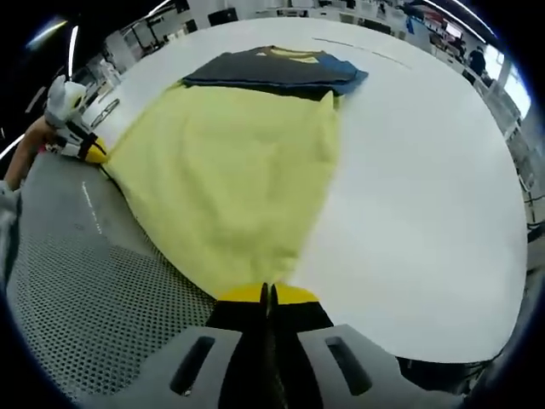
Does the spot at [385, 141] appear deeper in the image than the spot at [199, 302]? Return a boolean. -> true
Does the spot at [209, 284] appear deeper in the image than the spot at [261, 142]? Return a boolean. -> false
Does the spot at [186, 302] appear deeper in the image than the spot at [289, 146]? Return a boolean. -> false
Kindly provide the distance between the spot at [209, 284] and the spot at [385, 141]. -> 21.7 centimetres
